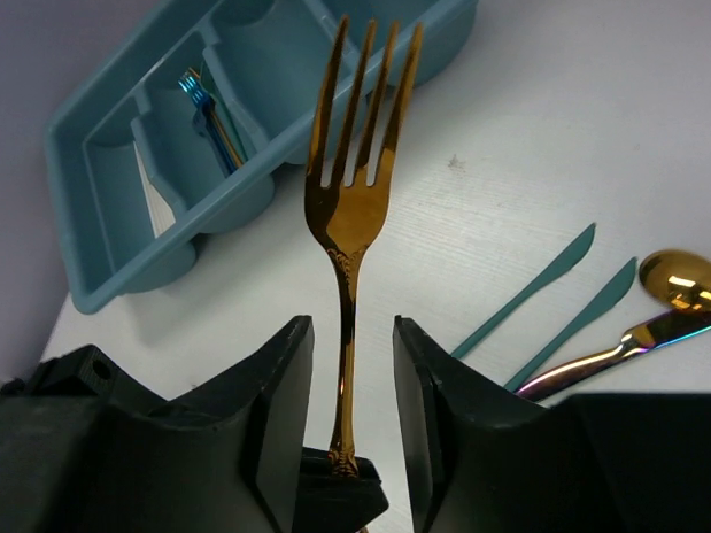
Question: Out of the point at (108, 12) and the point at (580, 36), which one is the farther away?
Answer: point at (108, 12)

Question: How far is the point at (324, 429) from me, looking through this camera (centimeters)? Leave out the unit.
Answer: 40.8

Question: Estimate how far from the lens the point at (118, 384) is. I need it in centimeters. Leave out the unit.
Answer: 15.2

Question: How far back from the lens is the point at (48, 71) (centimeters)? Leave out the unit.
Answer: 55.9

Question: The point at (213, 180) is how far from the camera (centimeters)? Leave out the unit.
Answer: 52.8

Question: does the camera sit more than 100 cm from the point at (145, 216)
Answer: No.

